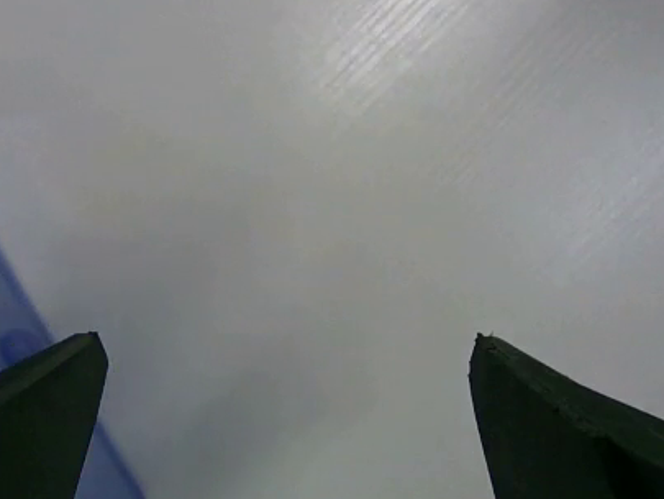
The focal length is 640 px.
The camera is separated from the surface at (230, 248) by 13.1 inches.
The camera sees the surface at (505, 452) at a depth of 4.9 inches.
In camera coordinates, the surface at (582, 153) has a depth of 13.2 inches.
